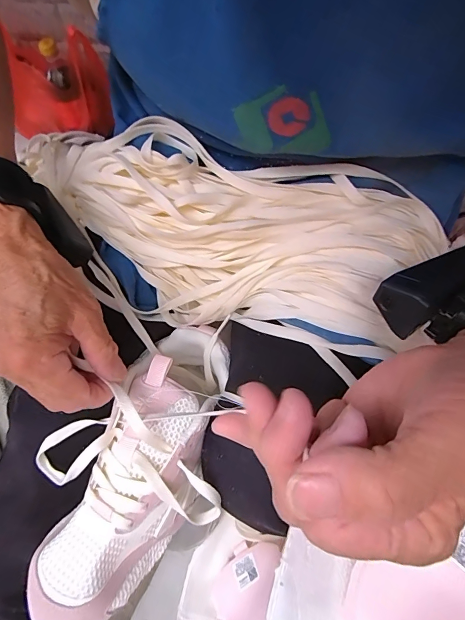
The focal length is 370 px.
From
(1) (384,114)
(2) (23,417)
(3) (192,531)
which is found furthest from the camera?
(3) (192,531)

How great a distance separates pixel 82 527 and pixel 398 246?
30.4 centimetres

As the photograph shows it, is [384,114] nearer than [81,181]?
Yes

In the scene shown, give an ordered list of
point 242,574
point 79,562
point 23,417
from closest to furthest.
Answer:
point 79,562
point 23,417
point 242,574

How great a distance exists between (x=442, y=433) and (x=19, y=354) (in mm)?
211

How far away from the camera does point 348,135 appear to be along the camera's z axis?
239mm

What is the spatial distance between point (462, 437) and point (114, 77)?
1.290 ft

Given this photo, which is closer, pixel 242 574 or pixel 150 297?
pixel 150 297

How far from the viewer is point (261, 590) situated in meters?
0.361

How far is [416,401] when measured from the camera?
13.0cm

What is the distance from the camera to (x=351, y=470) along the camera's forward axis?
0.368 ft

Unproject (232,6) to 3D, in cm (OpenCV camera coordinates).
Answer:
(0.0, -15.0, 18.4)

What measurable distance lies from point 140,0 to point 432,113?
17.6 cm

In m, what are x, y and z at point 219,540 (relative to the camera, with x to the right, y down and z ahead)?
(-0.014, 0.242, 0.392)

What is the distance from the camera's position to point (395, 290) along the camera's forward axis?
0.202 metres

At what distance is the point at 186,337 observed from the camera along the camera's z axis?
0.325m

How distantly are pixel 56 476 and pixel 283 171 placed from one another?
294mm

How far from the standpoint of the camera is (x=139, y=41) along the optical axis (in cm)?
23.5

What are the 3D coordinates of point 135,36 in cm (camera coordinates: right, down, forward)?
(-6.1, -17.2, 23.5)

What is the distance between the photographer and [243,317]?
312mm

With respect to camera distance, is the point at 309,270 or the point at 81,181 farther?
the point at 81,181

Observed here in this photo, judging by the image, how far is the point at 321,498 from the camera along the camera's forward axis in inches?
4.40

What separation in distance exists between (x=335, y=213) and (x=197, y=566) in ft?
1.182
